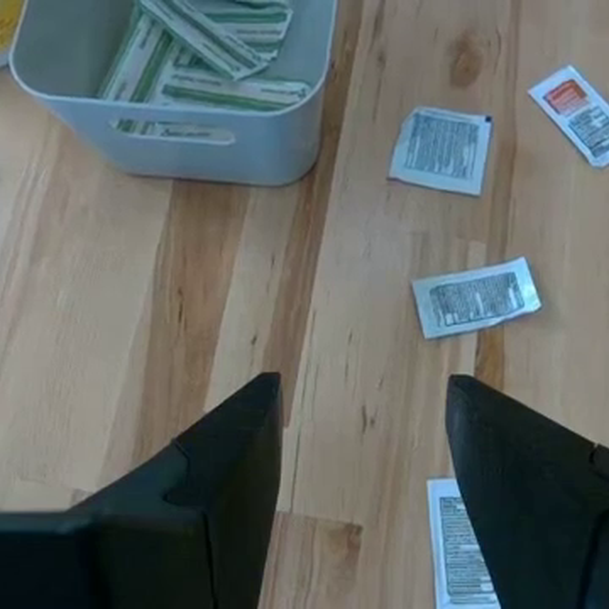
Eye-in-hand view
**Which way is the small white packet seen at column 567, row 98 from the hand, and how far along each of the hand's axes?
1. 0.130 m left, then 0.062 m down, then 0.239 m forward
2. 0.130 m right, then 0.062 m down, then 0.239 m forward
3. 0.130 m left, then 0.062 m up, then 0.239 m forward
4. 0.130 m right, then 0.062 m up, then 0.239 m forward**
4

